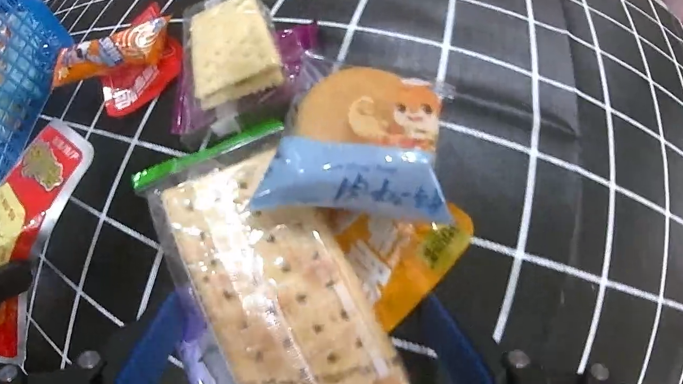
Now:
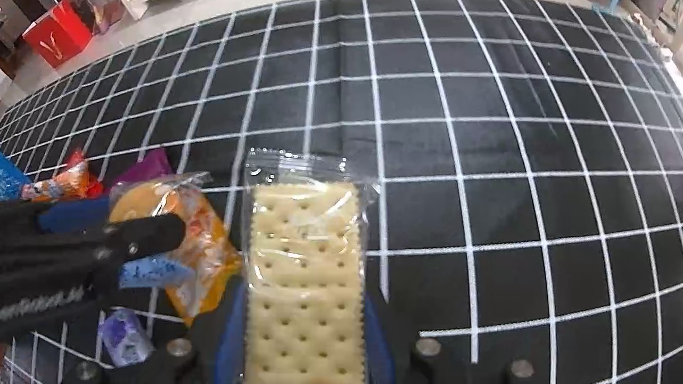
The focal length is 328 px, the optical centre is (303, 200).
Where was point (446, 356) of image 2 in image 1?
on the gripper
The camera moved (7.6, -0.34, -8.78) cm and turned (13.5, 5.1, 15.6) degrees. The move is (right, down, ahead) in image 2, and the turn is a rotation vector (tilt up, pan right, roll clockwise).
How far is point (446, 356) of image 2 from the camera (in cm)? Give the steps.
Match in image 1: it moves with the camera, so can't triangulate
Depth by eye ≈ 6.9 cm
